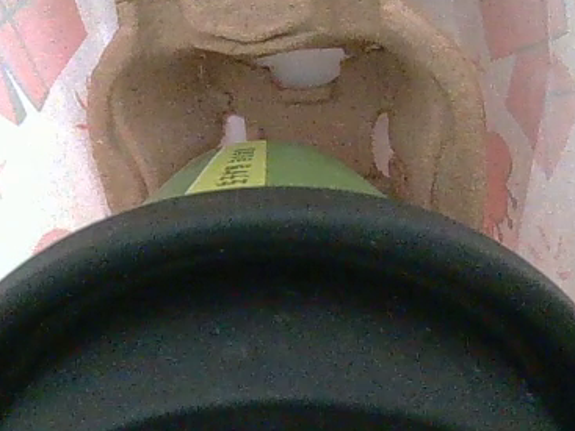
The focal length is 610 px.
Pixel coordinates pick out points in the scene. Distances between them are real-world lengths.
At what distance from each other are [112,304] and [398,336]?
0.099ft

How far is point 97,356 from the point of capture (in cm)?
5.9

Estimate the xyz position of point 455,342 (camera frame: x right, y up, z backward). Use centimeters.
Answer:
(1.7, -1.3, -6.3)

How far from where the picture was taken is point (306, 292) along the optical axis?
6.2 centimetres

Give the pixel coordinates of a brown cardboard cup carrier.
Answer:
(289, 27)

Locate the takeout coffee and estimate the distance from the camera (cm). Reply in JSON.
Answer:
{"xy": [273, 389], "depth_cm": 5.1}

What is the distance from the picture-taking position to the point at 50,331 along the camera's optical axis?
0.213ft

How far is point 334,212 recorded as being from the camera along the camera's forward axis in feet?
0.20

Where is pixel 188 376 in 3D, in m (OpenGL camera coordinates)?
(-0.009, -0.014, -0.053)

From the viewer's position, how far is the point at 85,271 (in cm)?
6.1

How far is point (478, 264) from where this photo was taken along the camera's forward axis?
63mm

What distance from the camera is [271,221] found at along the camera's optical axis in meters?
0.06

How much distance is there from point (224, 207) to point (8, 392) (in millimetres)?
33

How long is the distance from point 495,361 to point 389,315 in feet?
0.04

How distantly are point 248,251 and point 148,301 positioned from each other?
1.2cm

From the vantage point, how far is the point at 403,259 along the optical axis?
62mm
